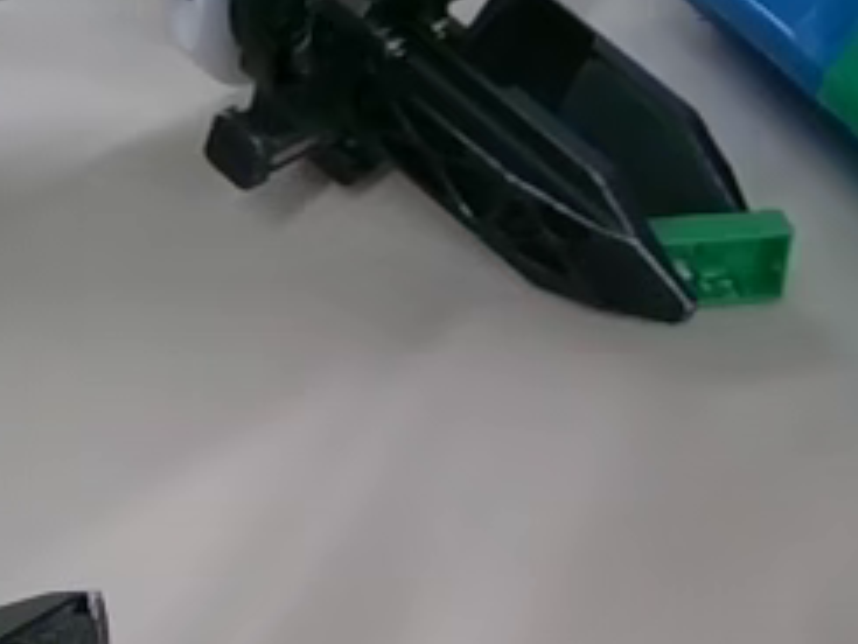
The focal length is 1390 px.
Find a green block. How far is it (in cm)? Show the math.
Location: (730, 257)
Opposite edges: (672, 263), (788, 255)
Size in the image = √((788 − 672)² + (263 − 255)²) = 116 px
Actual size ≈ 2.3 cm
Depth = focal length × actual size ÷ size in the image = 1390 × 2.3 ÷ 116 = 27.6 cm
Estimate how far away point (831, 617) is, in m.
0.22
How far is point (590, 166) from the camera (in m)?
0.26
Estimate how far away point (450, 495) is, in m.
0.24
